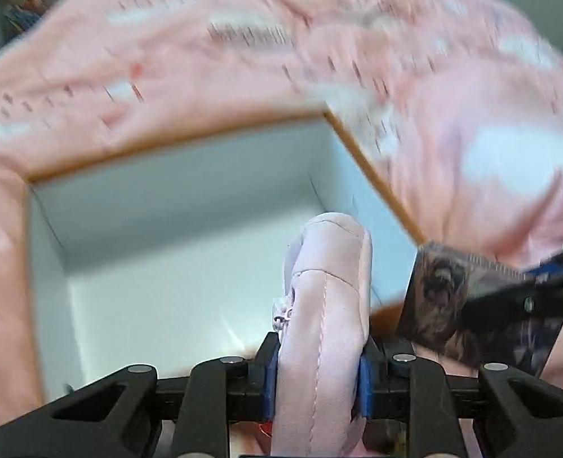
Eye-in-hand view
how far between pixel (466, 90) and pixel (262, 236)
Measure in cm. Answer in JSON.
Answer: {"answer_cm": 35.3}
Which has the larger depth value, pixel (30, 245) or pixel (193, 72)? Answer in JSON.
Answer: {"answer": "pixel (193, 72)"}
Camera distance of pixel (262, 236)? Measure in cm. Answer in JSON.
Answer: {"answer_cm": 42.5}
